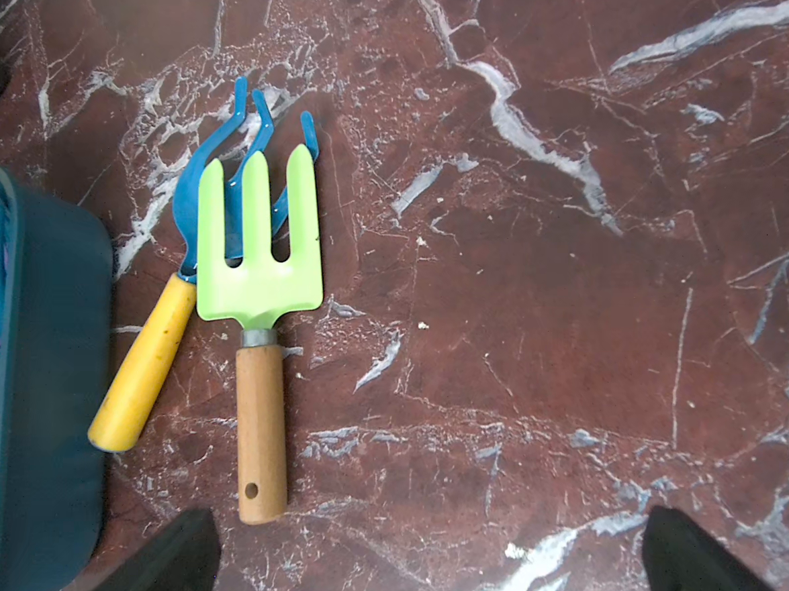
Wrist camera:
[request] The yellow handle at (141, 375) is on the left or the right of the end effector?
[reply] Left
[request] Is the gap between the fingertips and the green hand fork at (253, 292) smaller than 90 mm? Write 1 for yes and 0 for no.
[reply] 0
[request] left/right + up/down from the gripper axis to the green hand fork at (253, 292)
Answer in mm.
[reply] Left: 97 mm; down: 32 mm
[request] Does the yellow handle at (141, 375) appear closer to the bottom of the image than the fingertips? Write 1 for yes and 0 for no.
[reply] 0
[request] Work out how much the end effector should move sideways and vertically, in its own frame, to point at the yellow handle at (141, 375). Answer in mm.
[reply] Left: 165 mm; down: 77 mm
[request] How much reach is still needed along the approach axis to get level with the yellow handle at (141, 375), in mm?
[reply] Approx. 143 mm
